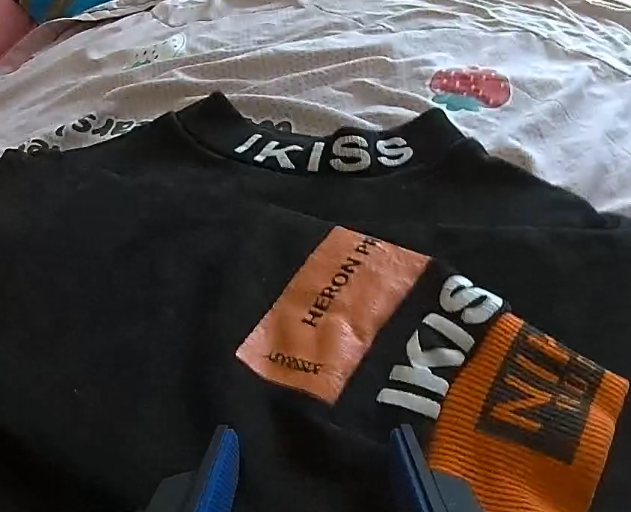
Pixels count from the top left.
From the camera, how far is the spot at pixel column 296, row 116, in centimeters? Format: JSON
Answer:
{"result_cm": 27.4}
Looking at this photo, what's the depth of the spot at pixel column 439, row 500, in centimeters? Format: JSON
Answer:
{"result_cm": 7.8}
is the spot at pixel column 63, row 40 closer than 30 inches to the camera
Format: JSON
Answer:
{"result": true}
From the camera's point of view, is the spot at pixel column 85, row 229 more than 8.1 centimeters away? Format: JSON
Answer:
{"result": true}
